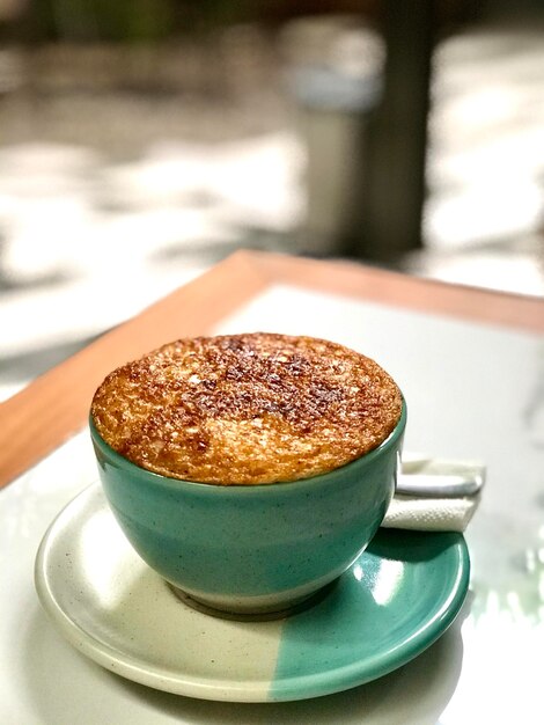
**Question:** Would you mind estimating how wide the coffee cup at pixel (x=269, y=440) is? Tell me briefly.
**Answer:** Around 9.7cm across.

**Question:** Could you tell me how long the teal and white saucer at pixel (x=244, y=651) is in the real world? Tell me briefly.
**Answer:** Estimated 13.6cm.

